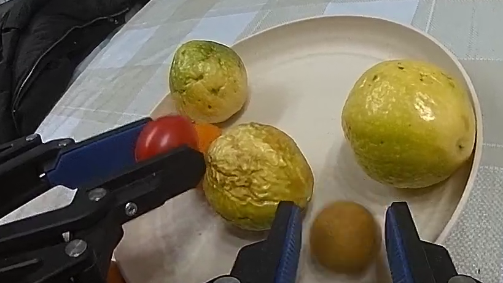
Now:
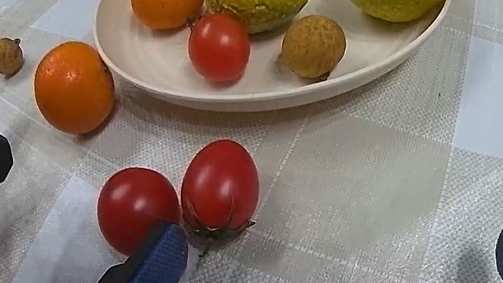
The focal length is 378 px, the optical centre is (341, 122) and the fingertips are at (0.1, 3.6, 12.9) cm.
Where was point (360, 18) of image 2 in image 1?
[383, 187]
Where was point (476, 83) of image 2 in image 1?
out of view
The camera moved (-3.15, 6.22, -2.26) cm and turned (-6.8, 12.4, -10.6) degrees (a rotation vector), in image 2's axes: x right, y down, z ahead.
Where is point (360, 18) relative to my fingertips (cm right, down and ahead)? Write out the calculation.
In image 1: (383, 187)
Lens distortion: small
Without the rotation = (383, 187) rotated by (6.8, -12.4, 10.6) degrees = (293, 141)
Parallax in y = 141 - 18 = 123 px
Pixels from centre = 141 - 122 = 19 px
Depth = (focal length · move down - pixels from centre · move ahead) / parallax = (378 · 6.22 - 19 · (-2.26)) / 123 = (2351.16 - (-42.94)) / 123 = 2394.1 / 123 = 19.5 cm
Right of the camera ≈ 1.0 cm
Down from the camera ≈ -5.5 cm
From the fingertips = (right, down, depth) - fingertips = (1.0, -5.5, 19.5) - (0.1, 3.6, 12.9) = (0.9, -9.1, 6.6) cm
If I closed now, would that point be between the fingertips? no
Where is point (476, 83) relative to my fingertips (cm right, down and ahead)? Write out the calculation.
In image 1: out of view, so can't triangulate
Depth ≈ 17.7 cm
Right of the camera ≈ 6.6 cm
Down from the camera ≈ -2.0 cm
From the fingertips = (right, down, depth) - fingertips = (6.6, -2.0, 17.7) - (0.1, 3.6, 12.9) = (6.5, -5.6, 4.8) cm
If I closed now, would that point be between the fingertips? no
